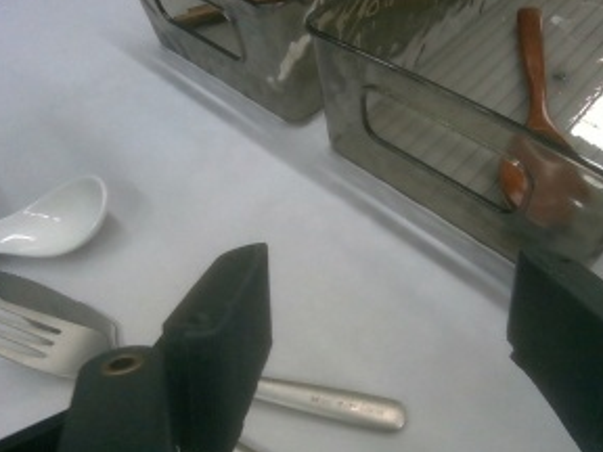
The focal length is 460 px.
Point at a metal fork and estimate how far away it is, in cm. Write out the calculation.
Position in the image: (36, 340)
Edge pixels: (16, 362), (33, 311)
Span in the image = √((33 − 16)² + (362 − 311)²) = 54 px
True span ≈ 2.3 cm
Distance = focal length × true span ÷ span in the image = 460 × 2.3 ÷ 54 = 19.6 cm
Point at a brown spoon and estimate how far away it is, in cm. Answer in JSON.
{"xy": [553, 187], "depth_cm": 16.2}
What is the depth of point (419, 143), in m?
0.252
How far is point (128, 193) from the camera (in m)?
0.257
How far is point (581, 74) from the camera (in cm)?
27.7
